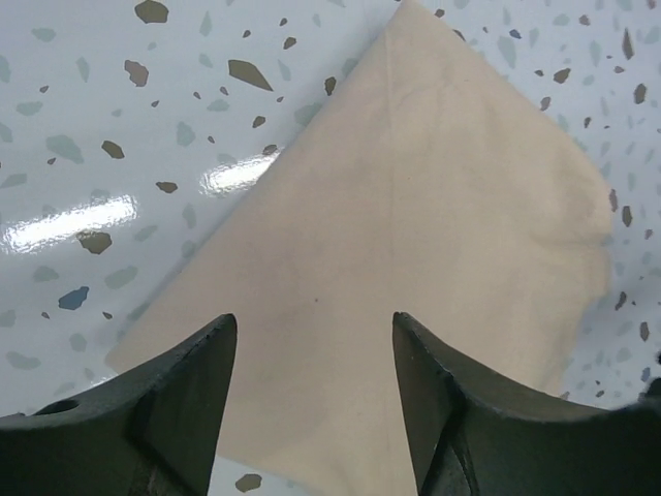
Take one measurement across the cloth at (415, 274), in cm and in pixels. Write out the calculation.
Physical size ≈ 27.1 cm
Opposite edges: (257, 466), (545, 119)
Apparent size = √((545 - 257)² + (466 - 119)²) = 451 px
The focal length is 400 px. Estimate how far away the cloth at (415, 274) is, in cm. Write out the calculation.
Depth = focal length · physical size / apparent size = 400 · 27.1 / 451 = 24.0 cm
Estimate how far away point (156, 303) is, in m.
0.24
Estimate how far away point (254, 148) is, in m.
0.27
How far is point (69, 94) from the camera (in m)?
0.24
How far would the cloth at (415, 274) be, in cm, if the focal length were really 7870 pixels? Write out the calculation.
Depth = focal length · physical size / apparent size = 7870 · 27.1 / 451 = 472.9 cm
